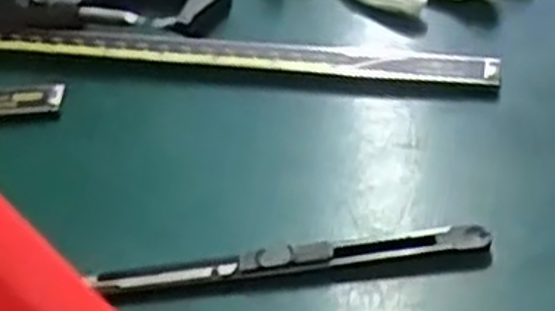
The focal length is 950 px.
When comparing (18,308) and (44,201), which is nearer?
(18,308)

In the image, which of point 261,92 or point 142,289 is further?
point 261,92

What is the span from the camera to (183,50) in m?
0.415

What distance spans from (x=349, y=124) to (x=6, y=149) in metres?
0.139

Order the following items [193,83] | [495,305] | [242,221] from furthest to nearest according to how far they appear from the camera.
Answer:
[193,83] > [242,221] > [495,305]

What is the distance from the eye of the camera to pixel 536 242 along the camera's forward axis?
329 millimetres

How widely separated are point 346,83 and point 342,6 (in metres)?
0.059

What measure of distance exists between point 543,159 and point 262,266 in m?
0.117

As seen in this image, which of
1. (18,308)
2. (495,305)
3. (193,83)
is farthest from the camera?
(193,83)

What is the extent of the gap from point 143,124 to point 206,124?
2.5cm

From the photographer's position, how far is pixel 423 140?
373mm

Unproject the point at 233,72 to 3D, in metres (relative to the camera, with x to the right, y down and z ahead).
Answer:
(-0.019, -0.035, 0.407)

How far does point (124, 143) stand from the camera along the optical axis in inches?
15.32

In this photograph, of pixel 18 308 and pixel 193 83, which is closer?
pixel 18 308

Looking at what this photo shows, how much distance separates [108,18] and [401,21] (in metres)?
0.131

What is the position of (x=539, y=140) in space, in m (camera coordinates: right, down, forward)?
(0.103, -0.006, 0.368)

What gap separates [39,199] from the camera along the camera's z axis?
15.13 inches

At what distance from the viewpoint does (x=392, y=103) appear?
1.280 feet

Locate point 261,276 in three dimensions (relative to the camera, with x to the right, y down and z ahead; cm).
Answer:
(-0.5, 4.1, 32.8)

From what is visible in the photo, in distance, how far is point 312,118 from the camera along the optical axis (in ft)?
1.297

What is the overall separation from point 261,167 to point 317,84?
0.046 m

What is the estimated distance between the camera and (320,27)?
446 mm

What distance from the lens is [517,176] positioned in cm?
35.3
